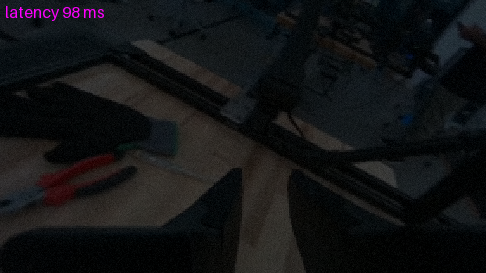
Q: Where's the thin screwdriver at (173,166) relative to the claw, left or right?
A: Left.
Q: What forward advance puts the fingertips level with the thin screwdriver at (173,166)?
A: About 26.1 centimeters.
